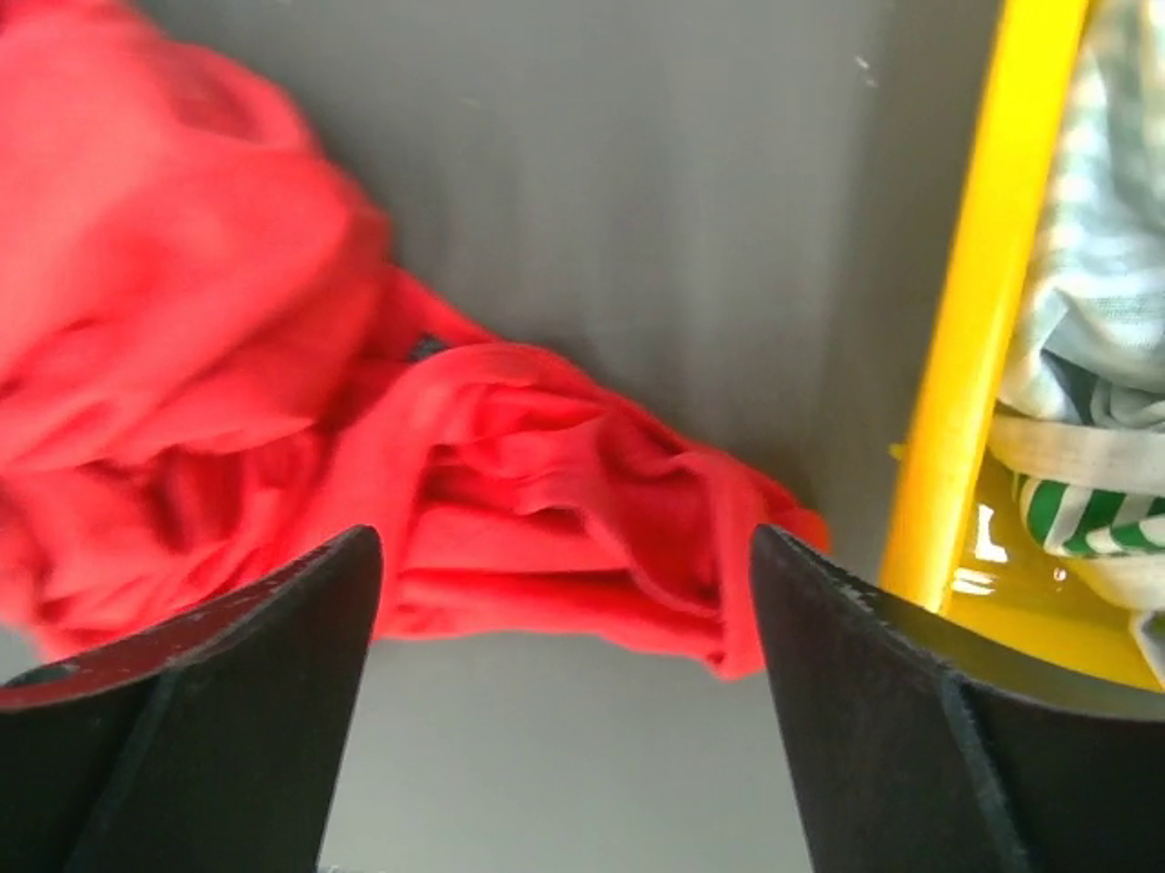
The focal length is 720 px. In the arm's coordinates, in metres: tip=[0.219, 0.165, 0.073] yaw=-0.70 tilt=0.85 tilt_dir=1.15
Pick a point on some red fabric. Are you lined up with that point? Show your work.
Red fabric: at (215, 404)
Spot straight below the gripper: (607, 513)
Error right in the picture ≈ -0.093 m
Error up in the picture ≈ 0.026 m
Picture right, in the arm's axes = (cos(yaw), sin(yaw)) = (cos(-0.70), sin(-0.70)) = (0.765, -0.644)
Picture up, in the arm's axes = (-sin(yaw), cos(yaw)) = (0.644, 0.765)
Move = error right × picture right + error up × picture up = -0.093 × (0.765, -0.644) + 0.026 × (0.644, 0.765) = (-0.054, 0.080) m
New position = tip + move = (0.219, 0.165) + (-0.054, 0.080) = (0.165, 0.245) m
Length of the move = √((-0.054)² + 0.080²) = 0.097 m
Lined up (within 0.02 m)? 0.097 ≥ 0.02, so no
